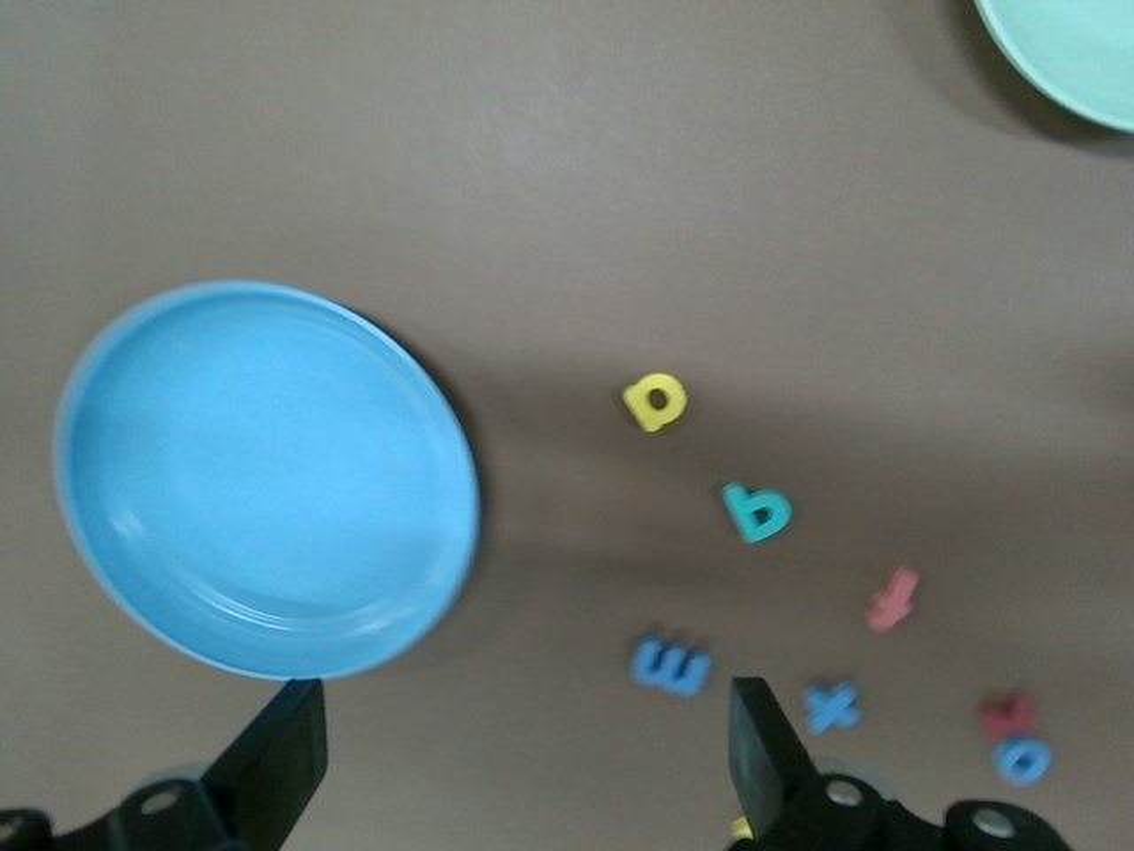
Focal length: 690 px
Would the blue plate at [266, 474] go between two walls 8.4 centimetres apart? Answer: No
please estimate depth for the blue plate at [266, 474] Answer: I'd say 34.2 centimetres.
